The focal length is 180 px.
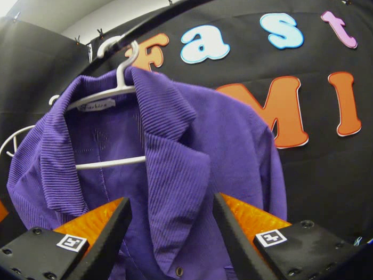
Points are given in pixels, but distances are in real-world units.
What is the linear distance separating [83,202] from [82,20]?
8.084 ft

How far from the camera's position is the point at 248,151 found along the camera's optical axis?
0.773ft

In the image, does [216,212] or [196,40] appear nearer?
[216,212]

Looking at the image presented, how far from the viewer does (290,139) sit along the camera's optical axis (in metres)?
0.613

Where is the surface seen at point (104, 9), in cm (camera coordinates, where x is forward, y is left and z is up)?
(125.2, 90.7, 170.8)

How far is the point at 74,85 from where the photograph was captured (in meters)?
0.180

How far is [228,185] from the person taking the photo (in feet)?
0.757

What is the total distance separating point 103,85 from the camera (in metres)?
0.205

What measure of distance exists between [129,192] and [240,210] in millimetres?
165

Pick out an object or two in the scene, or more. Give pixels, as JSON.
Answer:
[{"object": "white hanger", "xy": [117, 90]}]

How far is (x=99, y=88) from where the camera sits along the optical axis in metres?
0.205

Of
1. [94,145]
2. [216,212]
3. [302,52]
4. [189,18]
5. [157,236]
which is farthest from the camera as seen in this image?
[189,18]

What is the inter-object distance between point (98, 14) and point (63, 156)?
2.177 metres

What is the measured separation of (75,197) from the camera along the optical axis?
167mm

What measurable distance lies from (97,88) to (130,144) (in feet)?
0.332

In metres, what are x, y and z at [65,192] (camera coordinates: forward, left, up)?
(0.160, 0.142, -0.076)

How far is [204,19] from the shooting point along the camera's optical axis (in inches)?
25.68

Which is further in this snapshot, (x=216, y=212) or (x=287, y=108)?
(x=287, y=108)
